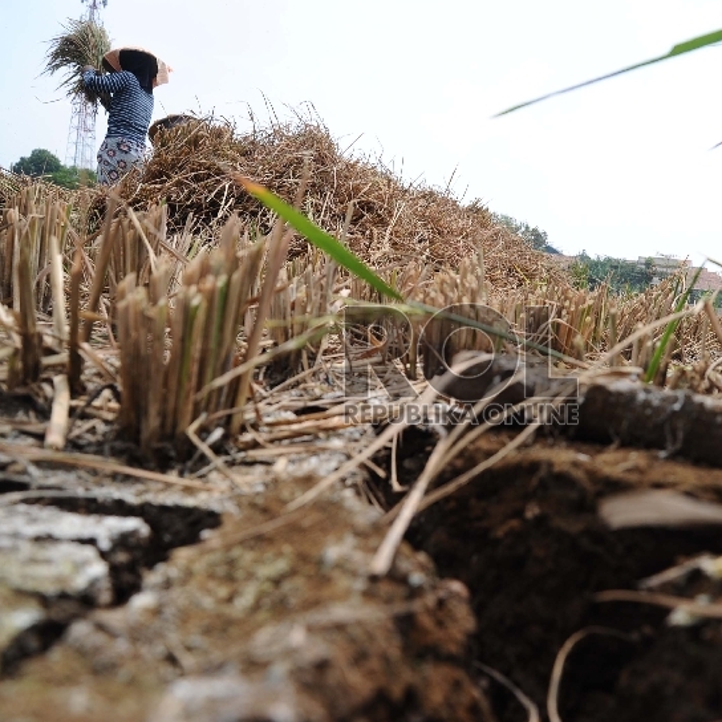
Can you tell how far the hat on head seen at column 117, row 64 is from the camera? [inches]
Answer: Approx. 176.7 inches
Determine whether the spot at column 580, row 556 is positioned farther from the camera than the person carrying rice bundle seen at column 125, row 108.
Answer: No
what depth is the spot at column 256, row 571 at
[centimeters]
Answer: Approx. 84.0 centimeters
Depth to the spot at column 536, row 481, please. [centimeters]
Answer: Approx. 97.2 centimeters
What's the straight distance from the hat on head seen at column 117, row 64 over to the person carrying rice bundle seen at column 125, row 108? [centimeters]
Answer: Approx. 47.1 centimeters
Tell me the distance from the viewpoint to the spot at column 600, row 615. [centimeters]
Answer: Approx. 90.9 centimeters
